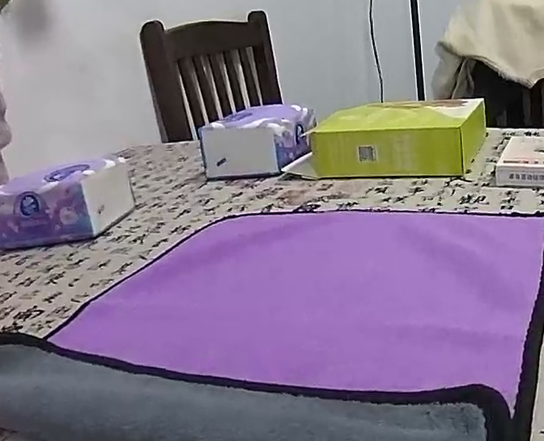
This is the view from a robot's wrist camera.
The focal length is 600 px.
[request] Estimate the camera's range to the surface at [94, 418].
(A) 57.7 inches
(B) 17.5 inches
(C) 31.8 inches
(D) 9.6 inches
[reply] (D) 9.6 inches
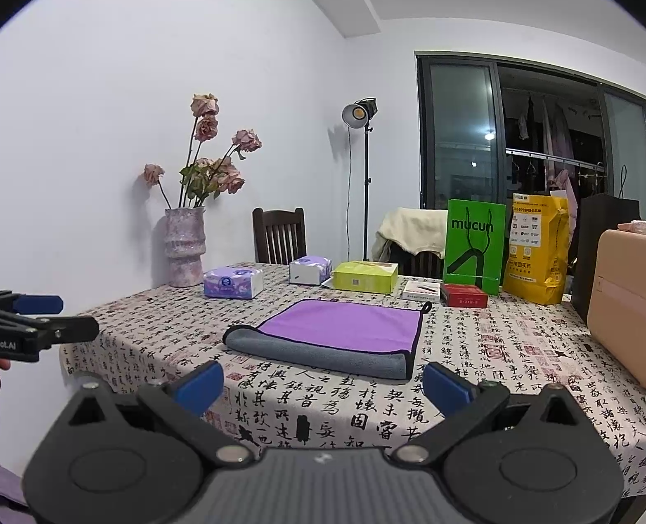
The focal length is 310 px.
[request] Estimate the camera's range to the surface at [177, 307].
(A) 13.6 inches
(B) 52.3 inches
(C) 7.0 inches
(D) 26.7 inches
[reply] (D) 26.7 inches
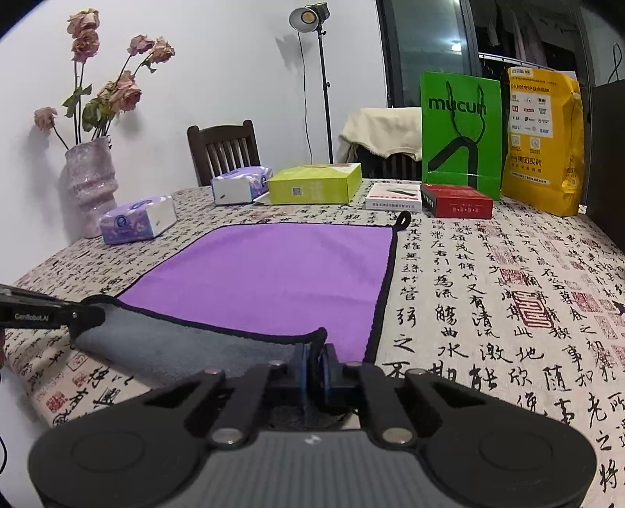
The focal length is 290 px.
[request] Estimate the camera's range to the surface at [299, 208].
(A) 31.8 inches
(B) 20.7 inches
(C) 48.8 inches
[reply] (B) 20.7 inches
